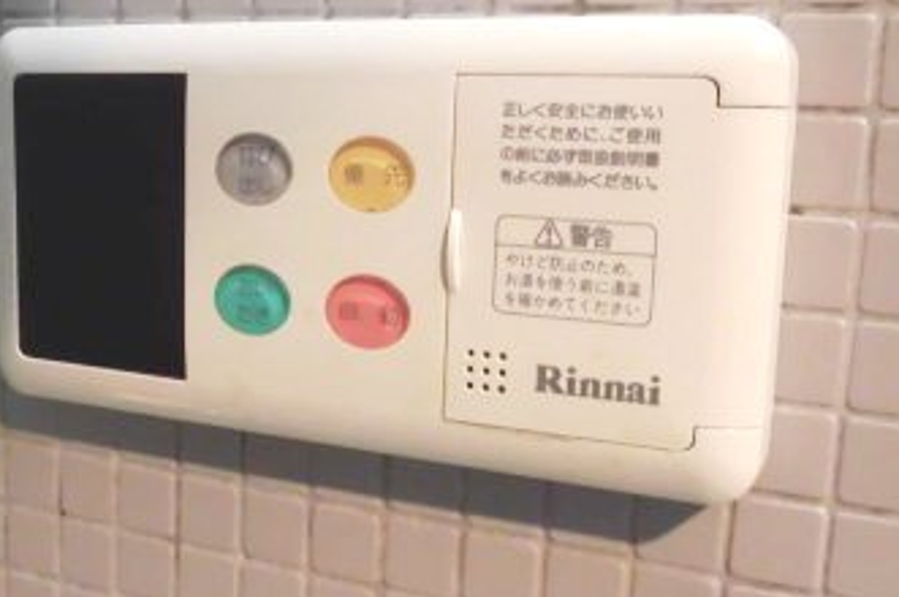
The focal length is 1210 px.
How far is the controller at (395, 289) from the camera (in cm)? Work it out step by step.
Opposite edges: (0, 256), (787, 256)
Real span ~ 18.8 cm
Apparent span = 787 - 0 = 787 px
Distance = focal length * real span / apparent span = 1210 * 18.8 / 787 = 28.9 cm
